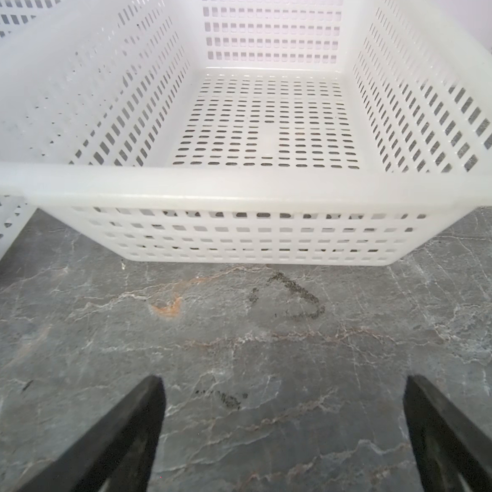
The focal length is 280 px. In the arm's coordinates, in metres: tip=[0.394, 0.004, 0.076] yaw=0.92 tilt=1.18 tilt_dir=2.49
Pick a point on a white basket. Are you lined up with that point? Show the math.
White basket: at (303, 125)
Going straight down, the gripper lands at: (281, 425)
Offset right in the image ≈ 0.023 m
Offset up in the image ≈ 0.246 m
Image right, in the arm's axes = (cos(yaw), sin(yaw)) = (cos(0.92), sin(0.92)) = (0.606, 0.796)
Image up, in the arm's axes = (-sin(yaw), cos(yaw)) = (-0.796, 0.606)
Move = offset right · image right + offset up · image up = 0.023 · (0.606, 0.796) + 0.246 · (-0.796, 0.606) = (-0.182, 0.167) m
Target = tip + move = (0.394, 0.004) + (-0.182, 0.167) = (0.212, 0.171) m
Distance to move = √((-0.182)² + 0.167²) = 0.247 m
Lined up (within 0.02 m)? 0.247 ≥ 0.02, so no
